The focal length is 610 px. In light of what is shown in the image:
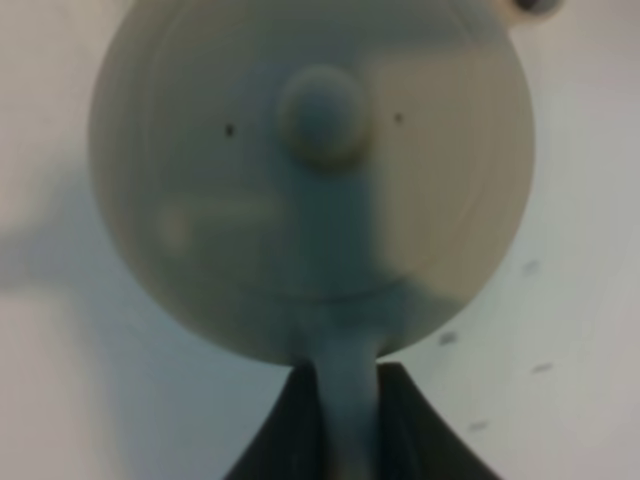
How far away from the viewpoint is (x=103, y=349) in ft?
0.744

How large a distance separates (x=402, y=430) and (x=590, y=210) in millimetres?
334

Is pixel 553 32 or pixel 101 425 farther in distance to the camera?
pixel 553 32

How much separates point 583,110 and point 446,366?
0.168 metres

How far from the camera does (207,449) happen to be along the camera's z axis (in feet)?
0.863

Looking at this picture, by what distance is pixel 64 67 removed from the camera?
0.196 meters

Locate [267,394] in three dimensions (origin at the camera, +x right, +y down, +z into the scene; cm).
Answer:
(-2.5, 6.9, 27.5)

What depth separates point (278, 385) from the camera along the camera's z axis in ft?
0.910

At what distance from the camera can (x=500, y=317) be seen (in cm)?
35.7

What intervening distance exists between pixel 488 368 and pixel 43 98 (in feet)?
0.910

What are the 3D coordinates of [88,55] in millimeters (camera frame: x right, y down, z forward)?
(-76, -60, 199)

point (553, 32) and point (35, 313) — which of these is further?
point (553, 32)

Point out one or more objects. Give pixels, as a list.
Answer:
- brown teapot [310,179]

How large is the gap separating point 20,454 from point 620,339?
15.36 inches

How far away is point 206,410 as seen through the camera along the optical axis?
259 millimetres

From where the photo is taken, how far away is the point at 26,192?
0.652 feet

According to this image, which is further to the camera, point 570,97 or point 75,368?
point 570,97

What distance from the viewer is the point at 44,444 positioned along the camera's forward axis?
0.223 meters
